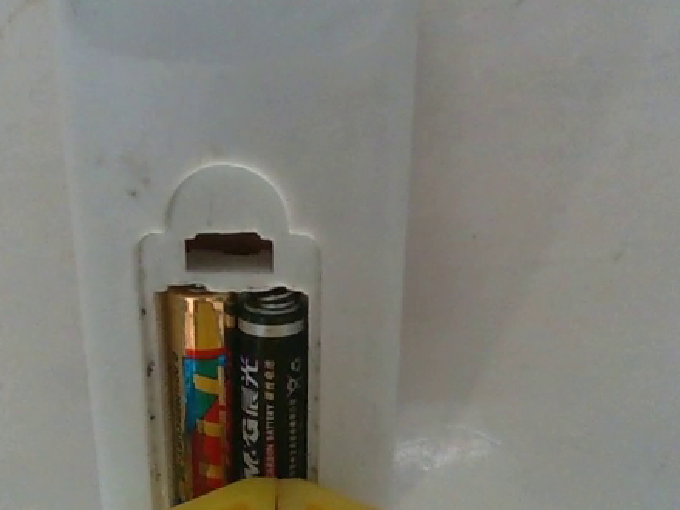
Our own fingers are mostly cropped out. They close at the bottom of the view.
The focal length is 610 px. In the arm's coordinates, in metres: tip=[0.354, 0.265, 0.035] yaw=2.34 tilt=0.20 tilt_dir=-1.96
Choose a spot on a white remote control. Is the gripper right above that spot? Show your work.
White remote control: at (234, 121)
Where the gripper would land: (287, 444)
Error right in the image ≈ -0.005 m
Error up in the image ≈ 0.058 m
Image right, in the arm's axes = (cos(yaw), sin(yaw)) = (cos(2.34), sin(2.34)) = (-0.696, 0.718)
Image up, in the arm's axes = (-sin(yaw), cos(yaw)) = (-0.718, -0.696)
Move = error right × image right + error up × image up = -0.005 × (-0.696, 0.718) + 0.058 × (-0.718, -0.696) = (-0.038, -0.044) m
Target = tip + move = (0.354, 0.265) + (-0.038, -0.044) = (0.316, 0.221) m
Distance to move = √((-0.038)² + (-0.044)²) = 0.058 m
Lined up (within 0.02 m)? 0.058 ≥ 0.02, so no
